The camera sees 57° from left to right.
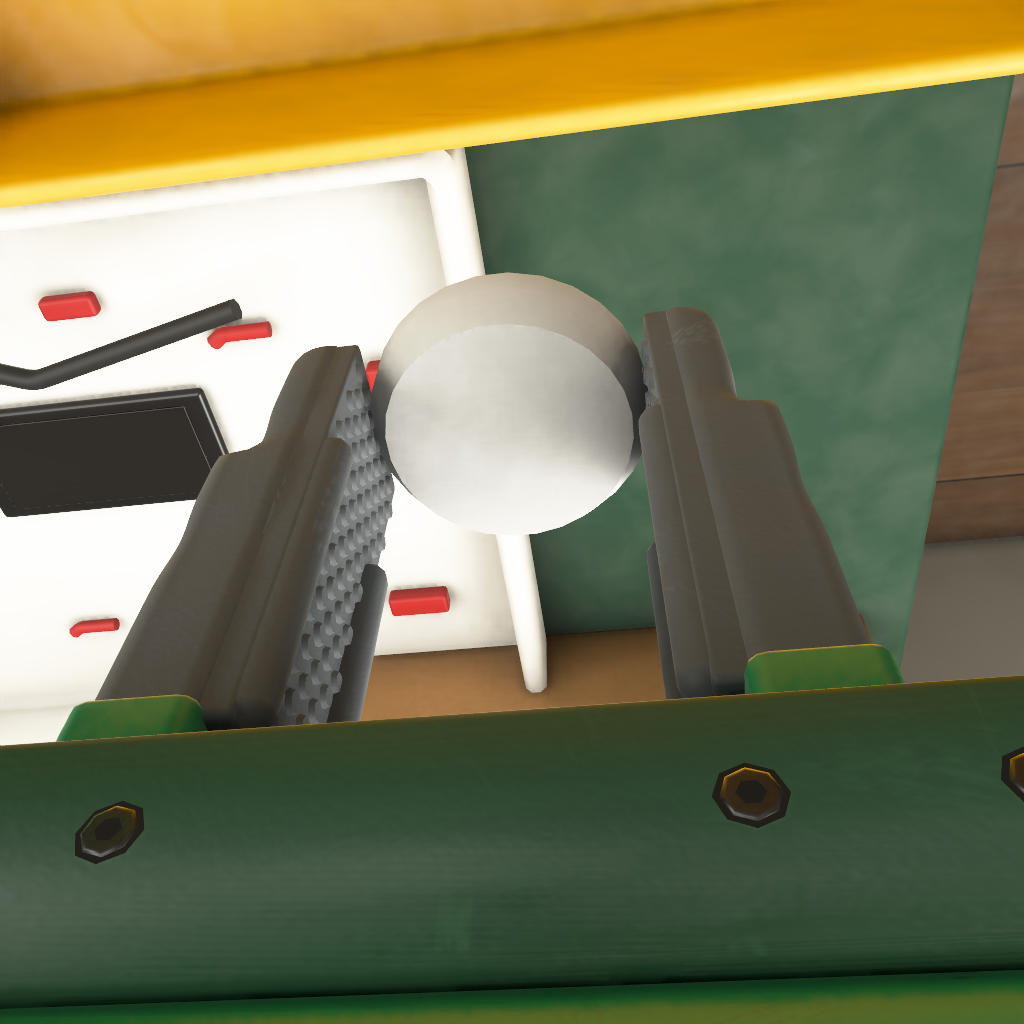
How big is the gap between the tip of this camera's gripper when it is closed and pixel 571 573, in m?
0.576

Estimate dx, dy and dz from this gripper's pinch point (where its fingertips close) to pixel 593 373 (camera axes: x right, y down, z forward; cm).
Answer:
(1.2, -0.3, -1.5)

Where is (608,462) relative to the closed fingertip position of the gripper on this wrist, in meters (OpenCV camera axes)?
(0.015, 0.009, -0.006)

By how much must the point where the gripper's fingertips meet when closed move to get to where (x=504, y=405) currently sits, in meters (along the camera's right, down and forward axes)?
(-0.001, 0.001, -0.012)

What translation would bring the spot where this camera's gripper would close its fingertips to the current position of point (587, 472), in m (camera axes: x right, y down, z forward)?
(0.012, 0.011, -0.005)

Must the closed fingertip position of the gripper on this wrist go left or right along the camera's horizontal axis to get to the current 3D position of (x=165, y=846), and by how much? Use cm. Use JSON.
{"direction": "left", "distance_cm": 2.3}

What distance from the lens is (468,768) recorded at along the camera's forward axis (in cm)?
6.5

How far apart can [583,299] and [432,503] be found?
0.132 ft

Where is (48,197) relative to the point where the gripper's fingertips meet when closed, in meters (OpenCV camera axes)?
(-0.199, -0.118, 0.254)

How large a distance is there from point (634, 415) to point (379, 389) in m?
0.039

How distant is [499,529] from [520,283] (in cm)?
4.0

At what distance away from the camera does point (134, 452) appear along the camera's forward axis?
2.076 ft

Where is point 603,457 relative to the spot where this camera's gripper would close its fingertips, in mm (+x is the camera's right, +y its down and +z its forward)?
(14, 9, -6)

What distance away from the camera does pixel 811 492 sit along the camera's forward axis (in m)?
0.667

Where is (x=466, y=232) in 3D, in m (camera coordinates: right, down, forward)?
(-0.024, -0.145, 0.490)

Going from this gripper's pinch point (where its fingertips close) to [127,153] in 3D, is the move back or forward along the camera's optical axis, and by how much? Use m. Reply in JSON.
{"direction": "forward", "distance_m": 0.259}

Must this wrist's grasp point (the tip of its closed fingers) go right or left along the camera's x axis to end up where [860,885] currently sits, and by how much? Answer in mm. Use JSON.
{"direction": "right", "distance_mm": 20}

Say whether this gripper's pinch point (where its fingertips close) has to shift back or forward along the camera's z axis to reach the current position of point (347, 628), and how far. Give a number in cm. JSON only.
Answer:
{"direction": "back", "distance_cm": 2.8}

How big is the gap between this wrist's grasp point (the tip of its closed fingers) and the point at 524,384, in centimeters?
1.4

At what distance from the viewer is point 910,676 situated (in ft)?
4.852
